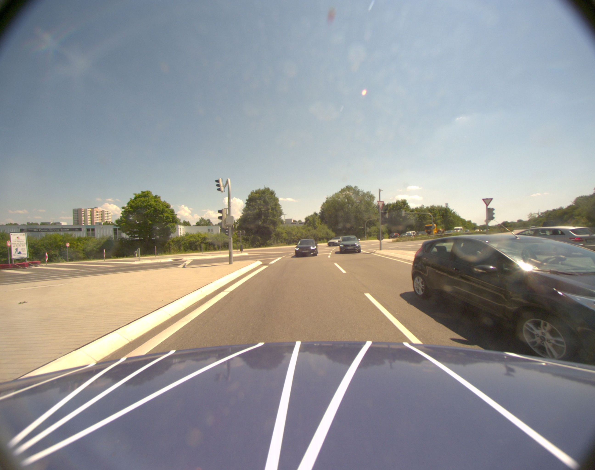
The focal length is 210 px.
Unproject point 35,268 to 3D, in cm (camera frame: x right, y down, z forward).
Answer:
(-2677, 316, 2123)

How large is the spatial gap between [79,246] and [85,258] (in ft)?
7.32

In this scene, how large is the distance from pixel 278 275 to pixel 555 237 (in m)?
15.5

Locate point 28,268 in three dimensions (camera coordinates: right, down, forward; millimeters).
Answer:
(-27166, 3103, 21031)

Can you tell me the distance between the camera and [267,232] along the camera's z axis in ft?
155

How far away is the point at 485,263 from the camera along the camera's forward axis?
4.43 metres

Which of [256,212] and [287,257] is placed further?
[256,212]

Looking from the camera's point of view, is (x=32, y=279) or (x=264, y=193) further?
(x=264, y=193)

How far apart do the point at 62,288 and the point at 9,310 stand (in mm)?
3652

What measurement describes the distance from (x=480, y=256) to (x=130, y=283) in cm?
1182

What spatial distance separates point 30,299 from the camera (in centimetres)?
671

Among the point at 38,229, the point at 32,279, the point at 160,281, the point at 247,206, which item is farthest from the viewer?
the point at 38,229

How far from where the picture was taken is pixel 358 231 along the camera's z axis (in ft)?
198

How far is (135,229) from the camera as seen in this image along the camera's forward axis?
3784 cm

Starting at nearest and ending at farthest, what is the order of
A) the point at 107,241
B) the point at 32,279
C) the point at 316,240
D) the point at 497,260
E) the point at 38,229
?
the point at 497,260, the point at 32,279, the point at 107,241, the point at 316,240, the point at 38,229

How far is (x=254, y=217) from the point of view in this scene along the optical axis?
45274 millimetres

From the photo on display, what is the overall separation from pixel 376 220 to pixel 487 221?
137ft

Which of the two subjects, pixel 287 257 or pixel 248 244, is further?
pixel 248 244

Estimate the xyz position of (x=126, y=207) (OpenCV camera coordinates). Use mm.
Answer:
(-28740, -5018, 34840)

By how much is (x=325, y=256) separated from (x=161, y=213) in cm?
3254

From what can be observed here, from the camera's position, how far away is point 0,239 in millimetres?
31170

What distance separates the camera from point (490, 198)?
62.3 feet

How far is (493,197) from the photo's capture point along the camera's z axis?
1883 cm
